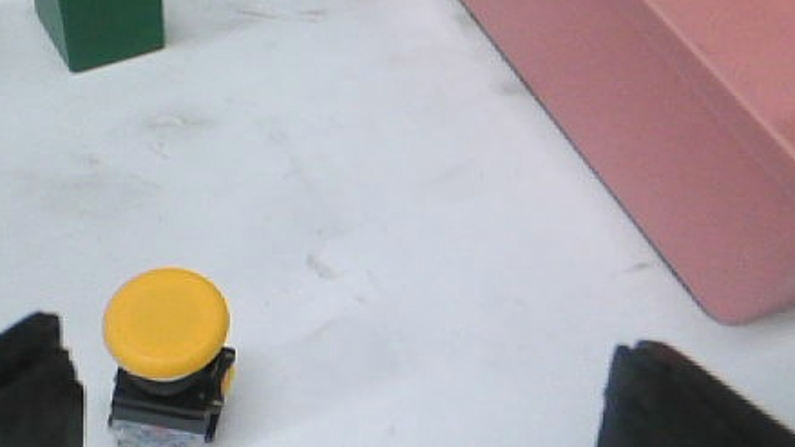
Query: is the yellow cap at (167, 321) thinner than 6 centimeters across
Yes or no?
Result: yes
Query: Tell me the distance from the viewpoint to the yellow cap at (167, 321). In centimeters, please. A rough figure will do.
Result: Looks like 27 centimeters.
